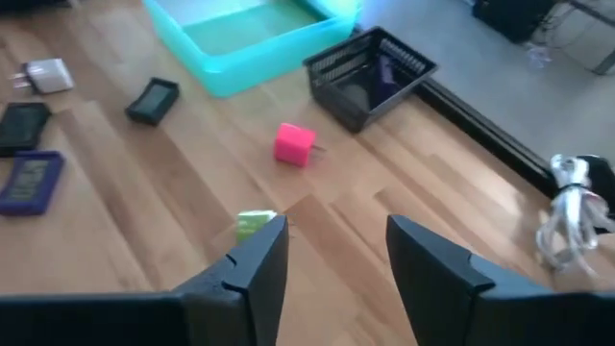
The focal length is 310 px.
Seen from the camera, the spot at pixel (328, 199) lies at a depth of 0.336 m.
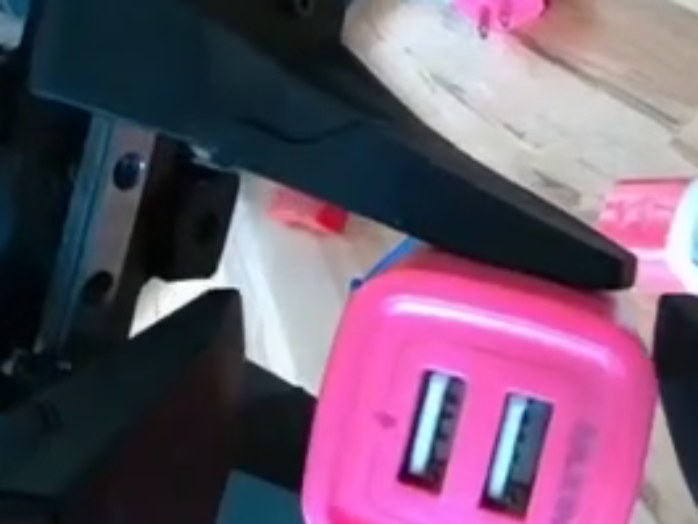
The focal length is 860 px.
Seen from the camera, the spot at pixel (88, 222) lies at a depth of 0.139 m.
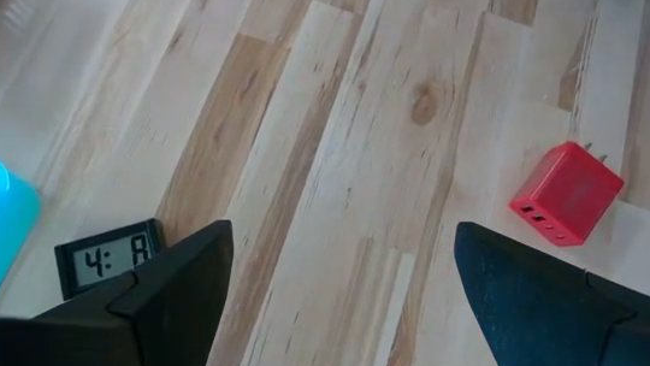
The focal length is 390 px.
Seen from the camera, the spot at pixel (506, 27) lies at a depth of 0.323 m.
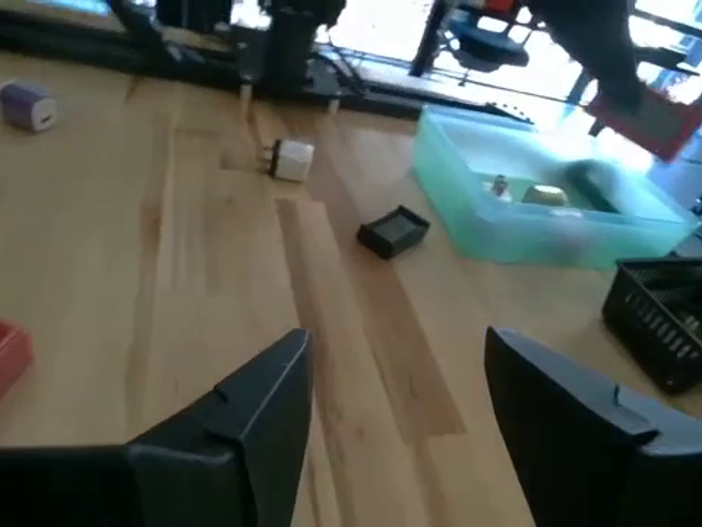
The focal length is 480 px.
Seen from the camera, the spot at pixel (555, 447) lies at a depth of 0.075 m.
